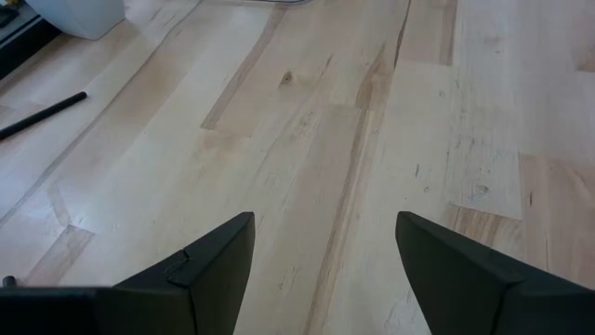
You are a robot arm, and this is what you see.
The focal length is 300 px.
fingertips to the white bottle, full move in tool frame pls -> Left: 22.8 centimeters, then up: 9.8 centimeters, then forward: 23.9 centimeters
